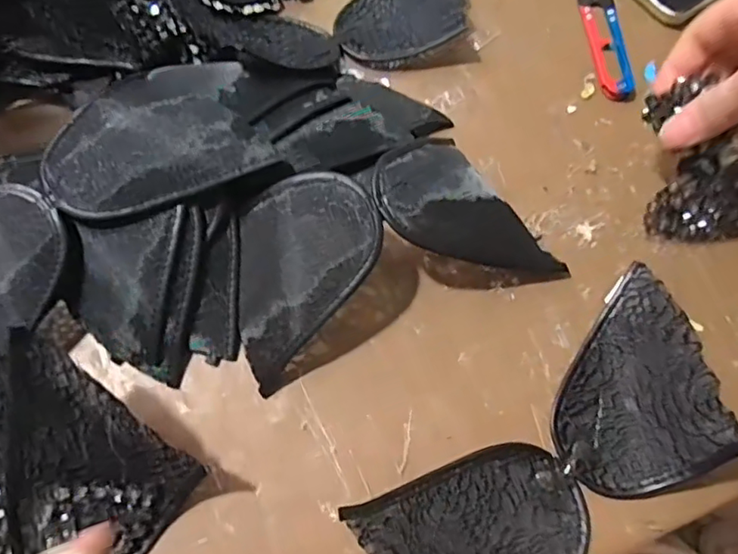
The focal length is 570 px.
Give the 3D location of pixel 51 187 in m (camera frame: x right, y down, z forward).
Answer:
(-0.163, -0.047, 0.295)

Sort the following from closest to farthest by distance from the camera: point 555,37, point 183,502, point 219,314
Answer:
point 183,502
point 219,314
point 555,37

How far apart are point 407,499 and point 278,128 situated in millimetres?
212

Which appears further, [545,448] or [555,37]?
[555,37]

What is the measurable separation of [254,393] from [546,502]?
15.9cm

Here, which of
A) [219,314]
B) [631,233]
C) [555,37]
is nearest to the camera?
[219,314]

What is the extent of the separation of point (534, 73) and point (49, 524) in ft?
1.241

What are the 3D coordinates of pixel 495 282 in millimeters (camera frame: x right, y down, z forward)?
(74, 3, 333)

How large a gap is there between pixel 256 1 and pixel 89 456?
0.982 feet

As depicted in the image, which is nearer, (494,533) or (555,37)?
(494,533)

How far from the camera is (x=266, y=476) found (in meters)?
0.296

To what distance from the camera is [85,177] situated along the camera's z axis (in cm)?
29.3

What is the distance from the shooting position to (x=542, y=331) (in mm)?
327

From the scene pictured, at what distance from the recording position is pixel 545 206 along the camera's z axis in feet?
1.154

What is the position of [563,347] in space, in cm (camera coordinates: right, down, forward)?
(10.9, 3.9, 32.2)

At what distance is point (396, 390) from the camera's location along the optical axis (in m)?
0.310

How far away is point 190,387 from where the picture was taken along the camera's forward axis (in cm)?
30.8

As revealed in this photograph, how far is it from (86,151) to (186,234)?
6.5 centimetres

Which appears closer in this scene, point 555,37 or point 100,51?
point 100,51

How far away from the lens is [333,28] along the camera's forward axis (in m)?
0.390

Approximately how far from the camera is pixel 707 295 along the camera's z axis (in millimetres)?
337

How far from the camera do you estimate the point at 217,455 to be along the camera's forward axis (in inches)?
11.71

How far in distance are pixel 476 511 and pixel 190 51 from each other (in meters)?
0.318
